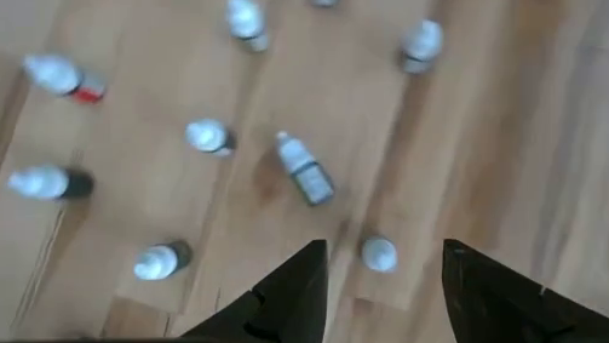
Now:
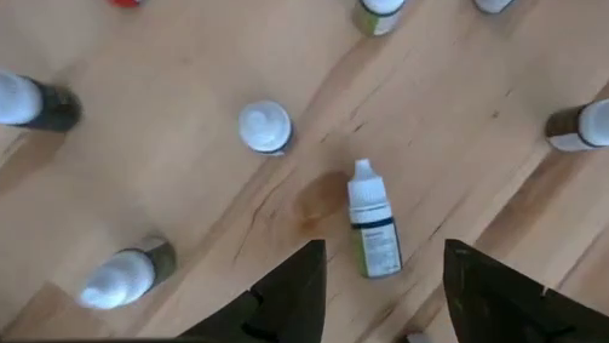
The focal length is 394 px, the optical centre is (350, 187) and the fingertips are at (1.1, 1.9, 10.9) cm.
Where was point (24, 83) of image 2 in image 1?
[55, 169]
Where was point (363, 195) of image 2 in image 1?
[289, 153]
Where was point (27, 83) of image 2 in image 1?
[57, 168]
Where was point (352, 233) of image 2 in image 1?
[294, 182]
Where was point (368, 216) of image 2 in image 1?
[298, 165]
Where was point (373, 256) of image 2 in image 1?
[310, 188]
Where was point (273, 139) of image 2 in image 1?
[211, 138]
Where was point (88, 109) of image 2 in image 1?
[98, 175]
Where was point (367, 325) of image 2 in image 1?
[334, 242]
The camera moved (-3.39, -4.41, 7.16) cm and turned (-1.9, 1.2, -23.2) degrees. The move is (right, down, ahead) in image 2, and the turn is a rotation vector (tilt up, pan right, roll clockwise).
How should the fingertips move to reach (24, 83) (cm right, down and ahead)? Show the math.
Match in image 1: (55, 169)
Lens distortion: small
Corrected for the turn = (55, 169) rotated by (1.9, -1.2, 23.2) degrees = (74, 37)
Disparity in x = 74 - 24 = 50 px
Pixels from centre = 74 - 350 = -276 px
Depth = (focal length × move right - pixels from centre × move ahead) / disparity = (394 × (-3.39) - (-276) × 7.16) / 50 = (-1335.66 - (-1976.16)) / 50 = 640.5 / 50 = 12.8 cm
Right of the camera = (x - centre x) × depth / focal length = (24 - 350) × 12.8 / 394 = -10.6 cm
Down from the camera = (y - centre y) × depth / focal length = (83 - 187) × 12.8 / 394 = -3.4 cm
Offset = (right, down, depth) - fingertips = (-10.6, -3.4, 12.8) - (1.1, 1.9, 10.9) = (-11.7, -5.3, 1.9) cm
Would closing now pinch that exact spot? no
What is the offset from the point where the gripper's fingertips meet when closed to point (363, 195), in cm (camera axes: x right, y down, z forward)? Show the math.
Match in image 1: (289, 153)
Lens distortion: small
Corrected for the turn = (289, 153) rotated by (1.9, -1.2, 23.2) degrees = (302, 117)
Disparity in y = 117 - 195 = -78 px
Pixels from centre = 117 - 187 = -70 px
Depth = (focal length × move down - pixels from centre × move ahead) / disparity = (394 × (-4.41) - (-70) × 7.16) / (-78) = (-1737.54 - (-501.2)) / (-78) = -1236.34 / (-78) = 15.9 cm
Right of the camera = (x - centre x) × depth / focal length = (363 - 350) × 15.9 / 394 = 0.5 cm
Down from the camera = (y - centre y) × depth / focal length = (195 - 187) × 15.9 / 394 = 0.3 cm
Offset = (right, down, depth) - fingertips = (0.5, 0.3, 15.9) - (1.1, 1.9, 10.9) = (-0.6, -1.6, 5.0) cm
Would closing now pinch that exact spot? no
